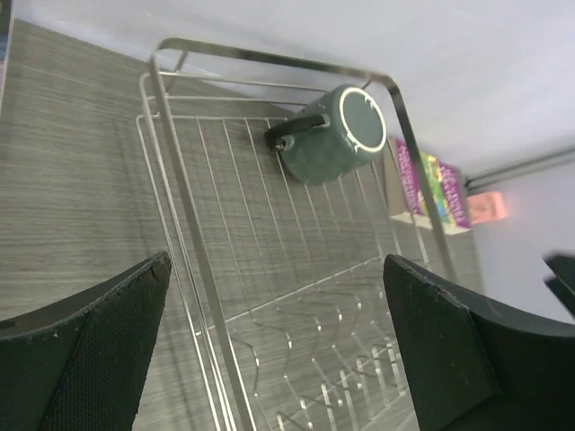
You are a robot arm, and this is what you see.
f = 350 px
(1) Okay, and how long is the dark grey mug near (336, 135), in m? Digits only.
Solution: 0.118
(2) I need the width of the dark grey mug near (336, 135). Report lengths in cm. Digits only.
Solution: 8.0
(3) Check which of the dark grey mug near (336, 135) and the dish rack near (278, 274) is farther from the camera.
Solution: dish rack
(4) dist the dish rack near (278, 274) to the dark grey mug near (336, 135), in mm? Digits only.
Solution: 161
